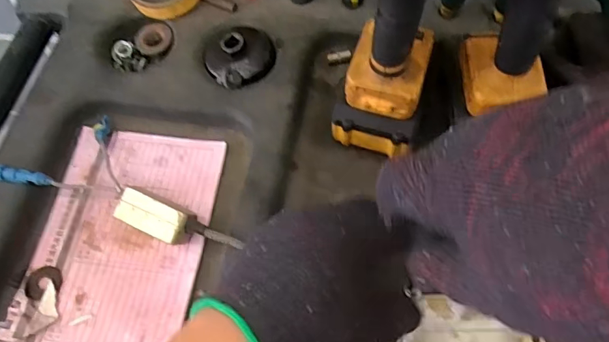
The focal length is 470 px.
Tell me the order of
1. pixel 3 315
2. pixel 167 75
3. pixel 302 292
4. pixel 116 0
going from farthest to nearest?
pixel 116 0
pixel 167 75
pixel 3 315
pixel 302 292

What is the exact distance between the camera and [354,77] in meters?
0.389

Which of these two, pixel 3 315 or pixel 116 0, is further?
pixel 116 0

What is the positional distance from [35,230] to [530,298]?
409 millimetres

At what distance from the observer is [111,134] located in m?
0.465

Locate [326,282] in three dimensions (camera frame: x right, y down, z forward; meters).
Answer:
(0.012, 0.061, 0.259)

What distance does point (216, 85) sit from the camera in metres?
0.459

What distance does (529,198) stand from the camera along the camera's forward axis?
0.152 m

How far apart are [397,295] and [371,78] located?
6.94 inches

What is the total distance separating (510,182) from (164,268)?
322mm

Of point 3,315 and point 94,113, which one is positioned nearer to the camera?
point 3,315

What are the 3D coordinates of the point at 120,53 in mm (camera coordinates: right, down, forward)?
(-195, -125, 501)

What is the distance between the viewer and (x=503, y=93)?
1.263 ft

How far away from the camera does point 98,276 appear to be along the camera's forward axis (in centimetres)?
40.3

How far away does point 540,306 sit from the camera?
15.7 centimetres

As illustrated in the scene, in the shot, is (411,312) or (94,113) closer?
(411,312)

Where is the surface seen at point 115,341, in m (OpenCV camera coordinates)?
(-0.152, 0.136, 0.380)

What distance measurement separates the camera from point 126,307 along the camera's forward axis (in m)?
0.390

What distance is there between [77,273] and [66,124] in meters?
0.148

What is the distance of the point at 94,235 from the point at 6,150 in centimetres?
10.7

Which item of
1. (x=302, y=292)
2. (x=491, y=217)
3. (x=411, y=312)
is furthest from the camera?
(x=411, y=312)

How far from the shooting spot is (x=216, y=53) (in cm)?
48.4

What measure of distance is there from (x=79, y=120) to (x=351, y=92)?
27.2 centimetres
